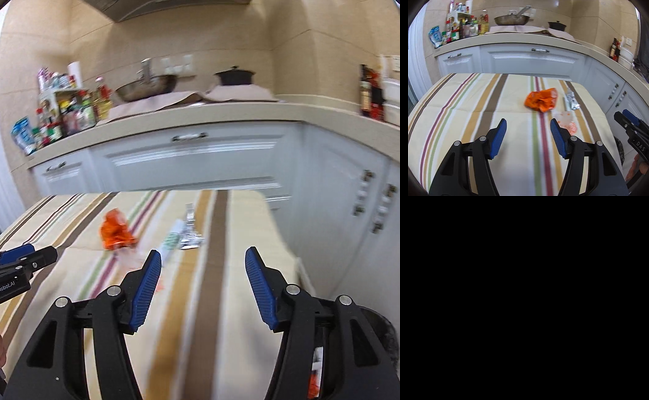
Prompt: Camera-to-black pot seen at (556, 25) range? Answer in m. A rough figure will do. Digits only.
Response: 0.64

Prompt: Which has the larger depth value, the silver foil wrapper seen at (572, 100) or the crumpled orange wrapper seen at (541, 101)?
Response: silver foil wrapper

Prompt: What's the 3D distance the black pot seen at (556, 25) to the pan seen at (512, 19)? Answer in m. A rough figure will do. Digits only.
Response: 0.41

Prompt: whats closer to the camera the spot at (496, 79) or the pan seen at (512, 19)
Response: spot at (496, 79)

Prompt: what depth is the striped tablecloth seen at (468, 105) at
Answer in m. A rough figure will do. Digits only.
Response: 0.23

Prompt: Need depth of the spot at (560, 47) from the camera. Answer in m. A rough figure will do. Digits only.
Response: 0.55

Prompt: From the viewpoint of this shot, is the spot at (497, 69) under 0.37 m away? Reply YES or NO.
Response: NO.

